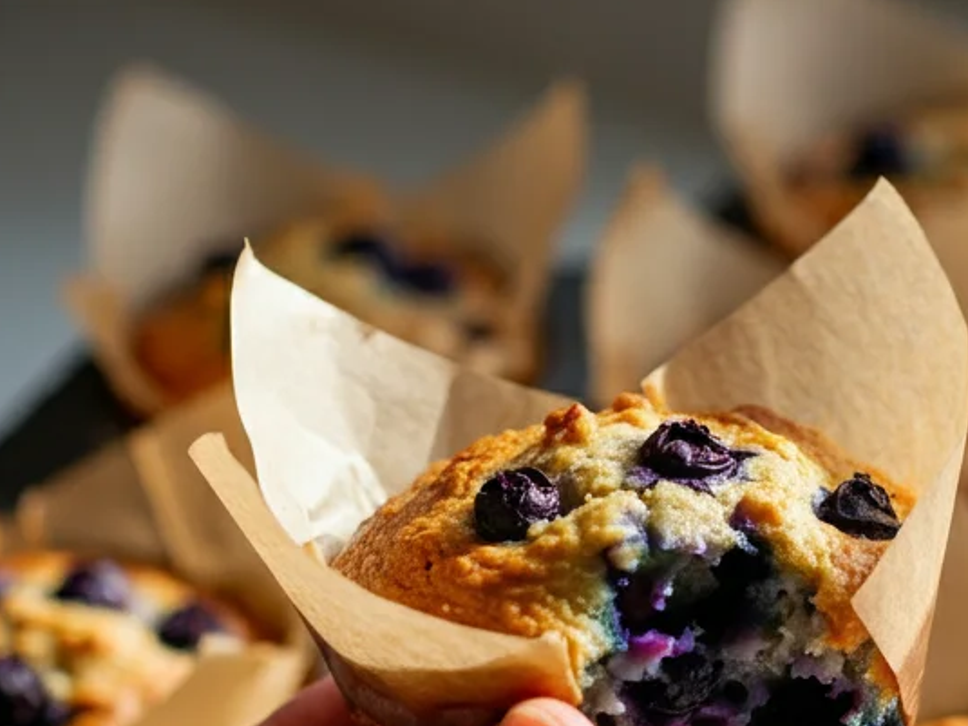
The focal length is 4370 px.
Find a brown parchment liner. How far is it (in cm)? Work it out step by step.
Position in the image: (431, 406)
Opposite edges: (257, 545), (965, 368)
Size in the image = √((965 - 257)² + (545 - 368)²) = 730 px
Physical size ≈ 9.0 cm
Depth = focal length × physical size / size in the image = 4370 × 9.0 / 730 = 53.9 cm
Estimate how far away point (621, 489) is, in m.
0.509
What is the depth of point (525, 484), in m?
0.509
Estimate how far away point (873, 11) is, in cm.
76.1
